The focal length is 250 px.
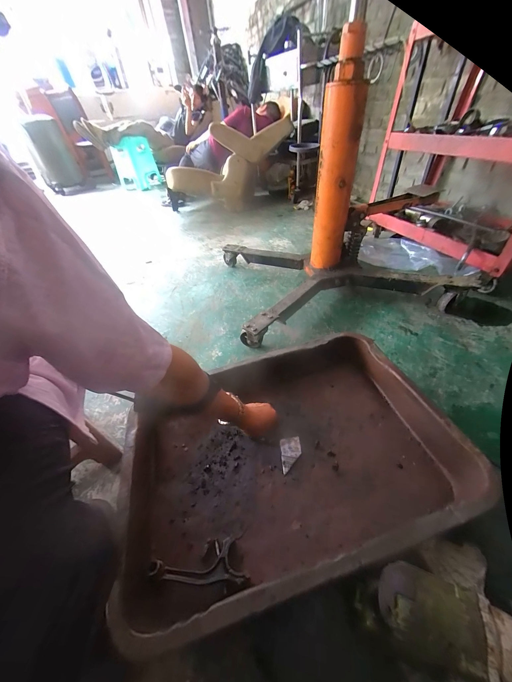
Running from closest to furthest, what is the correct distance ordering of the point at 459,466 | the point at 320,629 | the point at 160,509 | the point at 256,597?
the point at 256,597 < the point at 320,629 < the point at 459,466 < the point at 160,509

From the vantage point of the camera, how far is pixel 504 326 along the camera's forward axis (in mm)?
753

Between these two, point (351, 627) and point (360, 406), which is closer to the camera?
point (351, 627)

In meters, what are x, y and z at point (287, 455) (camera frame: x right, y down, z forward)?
(0.069, 0.253, 0.542)

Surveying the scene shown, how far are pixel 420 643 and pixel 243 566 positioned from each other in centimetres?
28.9

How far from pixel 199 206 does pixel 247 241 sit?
0.783 metres

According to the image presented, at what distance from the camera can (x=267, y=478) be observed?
52.4 cm

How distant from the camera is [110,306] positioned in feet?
0.618

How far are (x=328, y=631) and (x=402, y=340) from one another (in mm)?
680

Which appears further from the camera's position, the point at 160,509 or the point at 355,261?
the point at 355,261

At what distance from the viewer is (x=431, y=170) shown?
50.97 inches

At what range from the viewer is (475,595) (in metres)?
0.223

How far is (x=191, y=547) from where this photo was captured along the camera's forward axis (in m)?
0.457

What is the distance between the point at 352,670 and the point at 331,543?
0.136m

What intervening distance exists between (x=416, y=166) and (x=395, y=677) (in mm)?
1880

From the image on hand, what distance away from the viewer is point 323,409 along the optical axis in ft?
2.066

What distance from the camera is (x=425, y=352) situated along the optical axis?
72.4 cm

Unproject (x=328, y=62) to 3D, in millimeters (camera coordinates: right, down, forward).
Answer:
(356, -1371, 1208)

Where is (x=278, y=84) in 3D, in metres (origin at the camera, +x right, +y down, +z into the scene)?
(0.137, -1.547, 1.478)

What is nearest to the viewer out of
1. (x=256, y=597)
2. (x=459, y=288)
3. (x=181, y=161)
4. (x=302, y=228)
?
(x=256, y=597)

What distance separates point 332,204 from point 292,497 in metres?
0.842

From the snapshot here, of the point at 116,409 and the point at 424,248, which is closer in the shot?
the point at 116,409

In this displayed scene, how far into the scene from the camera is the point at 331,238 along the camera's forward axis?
2.897 ft
